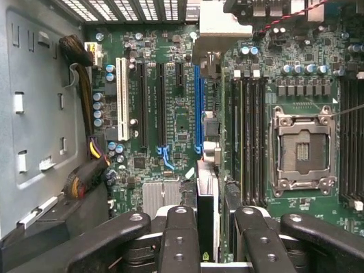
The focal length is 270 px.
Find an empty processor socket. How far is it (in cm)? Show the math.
Position in the image: (302, 149)
Opposite edges: (301, 114), (302, 189)
Span in pixels = sqrt((302 - 301)^2 + (189 - 114)^2) = 75 px
True span: about 8.4 cm
Depth = focal length * true span / span in pixels = 270 * 8.4 / 75 = 30.2 cm
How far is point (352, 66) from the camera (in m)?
0.299
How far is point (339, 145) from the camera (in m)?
0.305
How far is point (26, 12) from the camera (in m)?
0.182
